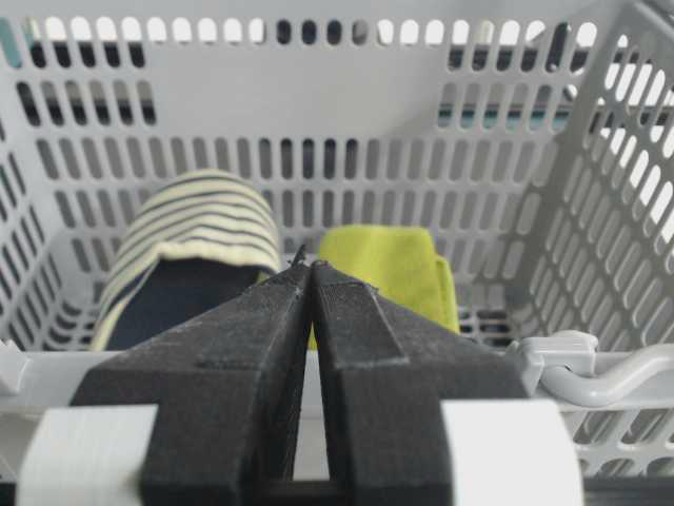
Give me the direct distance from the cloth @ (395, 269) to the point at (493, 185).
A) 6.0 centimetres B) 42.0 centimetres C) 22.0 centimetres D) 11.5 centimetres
D
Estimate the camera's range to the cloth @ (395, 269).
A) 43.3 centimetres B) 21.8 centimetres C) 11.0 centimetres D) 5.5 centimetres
A
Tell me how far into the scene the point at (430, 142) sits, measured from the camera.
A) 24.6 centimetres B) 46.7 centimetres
B
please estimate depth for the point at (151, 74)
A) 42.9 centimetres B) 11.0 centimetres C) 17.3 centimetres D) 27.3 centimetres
A
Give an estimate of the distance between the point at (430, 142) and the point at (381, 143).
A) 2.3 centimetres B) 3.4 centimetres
B
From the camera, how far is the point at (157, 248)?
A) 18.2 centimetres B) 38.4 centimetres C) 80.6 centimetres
B
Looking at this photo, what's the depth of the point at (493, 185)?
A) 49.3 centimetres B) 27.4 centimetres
A
